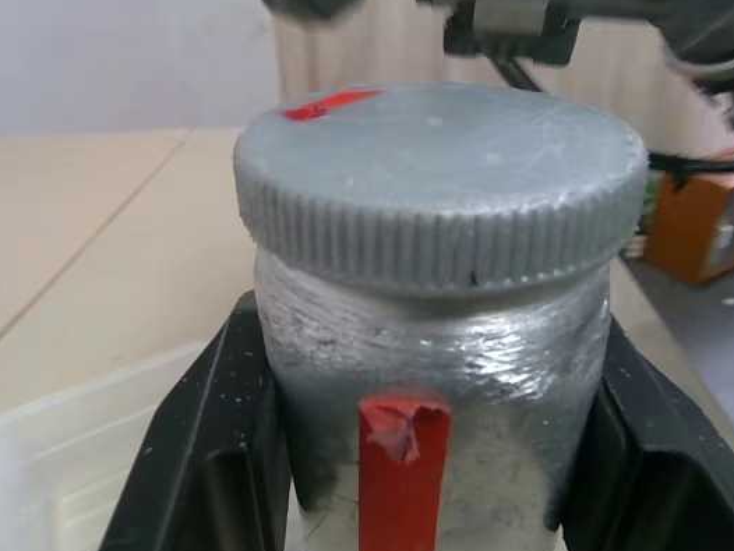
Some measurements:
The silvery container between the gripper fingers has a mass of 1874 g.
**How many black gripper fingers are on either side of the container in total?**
There are two black gripper fingers.

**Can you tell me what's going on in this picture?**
A silvery container with a ridged grey lid and red tape on it sits between two black gripper fingers, with a pale tabletop behind it.

**The spot at pixel 637,515 — depth? Round it. Write numbers in words.**
Six centimetres.

**What distance separates the spot at pixel 445,324 from the camera? Round it. Write numbers in words.**
Six centimetres.

**checking depth order, the spot at pixel 116,216 or the jar seen at 430,401 nearer the camera?**
The jar seen at 430,401.

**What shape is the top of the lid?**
Round and flat

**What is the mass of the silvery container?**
The silvery container has a mass of 1874 g.

**Please give distance of the spot at pixel 637,515 from the jar seen at 430,401. Round it. Write numbers in words.**
Three centimetres.

